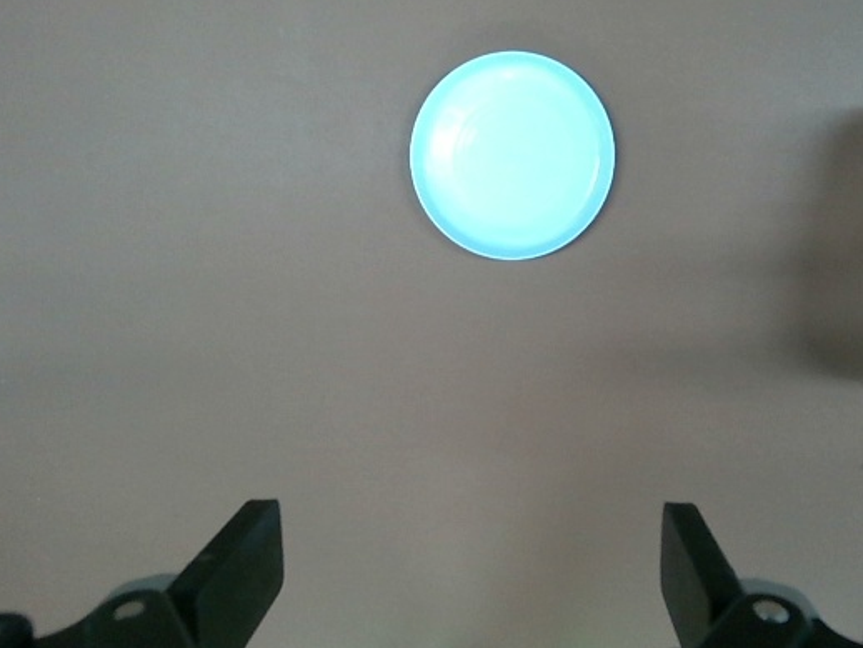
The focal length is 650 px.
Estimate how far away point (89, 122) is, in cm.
61.0
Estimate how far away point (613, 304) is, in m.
0.620
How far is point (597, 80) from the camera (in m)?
0.585
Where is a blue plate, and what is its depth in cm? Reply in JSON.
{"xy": [512, 145], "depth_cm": 59.0}
